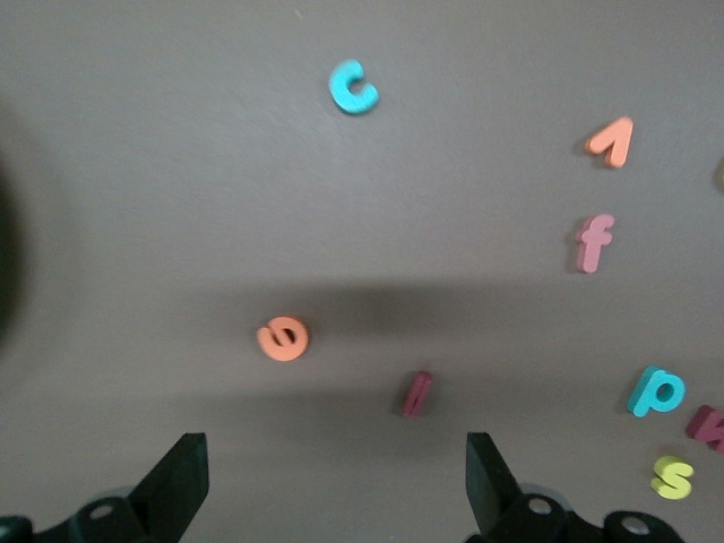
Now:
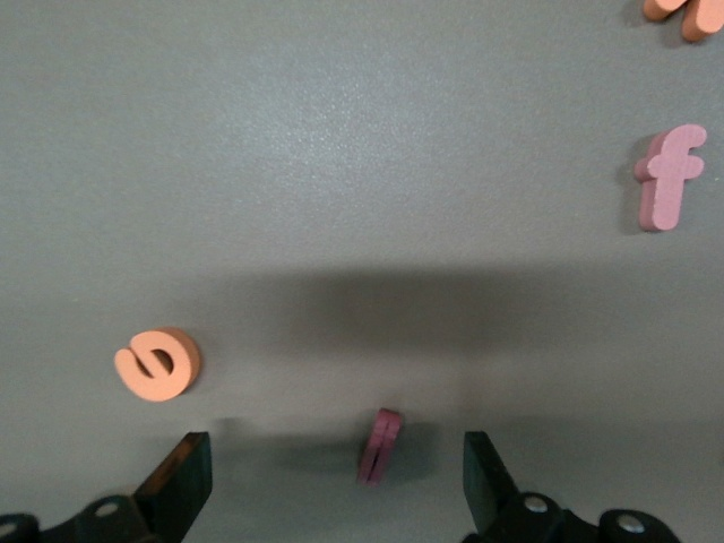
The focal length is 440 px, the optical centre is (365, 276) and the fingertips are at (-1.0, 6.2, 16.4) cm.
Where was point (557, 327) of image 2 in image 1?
[526, 324]
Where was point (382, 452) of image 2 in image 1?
[420, 397]
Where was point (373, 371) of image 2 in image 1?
[416, 347]
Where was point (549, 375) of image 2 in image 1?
[520, 353]
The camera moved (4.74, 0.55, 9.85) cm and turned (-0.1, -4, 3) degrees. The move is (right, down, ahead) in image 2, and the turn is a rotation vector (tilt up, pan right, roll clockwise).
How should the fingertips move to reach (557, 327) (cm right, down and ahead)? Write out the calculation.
Match in image 1: (526, 324)
Lens distortion: small, but there's too little parallax to triangulate reliably
Depth ≈ 15.3 cm
Right of the camera = (x - centre x) × depth / focal length = (557 - 365) × 15.3 / 440 = 6.7 cm
Down from the camera = (y - centre y) × depth / focal length = (327 - 276) × 15.3 / 440 = 1.8 cm
Offset = (right, down, depth) - fingertips = (6.7, 1.8, 15.3) - (-1.0, 6.2, 16.4) = (7.7, -4.4, -1.1) cm
Would closing now pinch that exact spot? no
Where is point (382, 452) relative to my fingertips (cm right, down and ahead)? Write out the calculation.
Match in image 1: (420, 397)
Lens distortion: small
Corrected for the turn = (420, 397) rotated by (0.1, 4, -3) degrees = (458, 394)
Shift in x = 458 - 382 = 76 px
Pixels from centre = 458 - 365 = 93 px
Depth = (focal length × move right - pixels from centre × move ahead) / shift = (440 × 4.74 - 93 × 9.85) / 76 = (2085.6 - 916.05) / 76 = 1169.55 / 76 = 15.4 cm
Right of the camera = (x - centre x) × depth / focal length = (382 - 365) × 15.4 / 440 = 0.6 cm
Down from the camera = (y - centre y) × depth / focal length = (452 - 276) × 15.4 / 440 = 6.2 cm
Offset = (right, down, depth) - fingertips = (0.6, 6.2, 15.4) - (-1.0, 6.2, 16.4) = (1.6, 0.0, -1.0) cm
Would closing now pinch that exact spot? yes
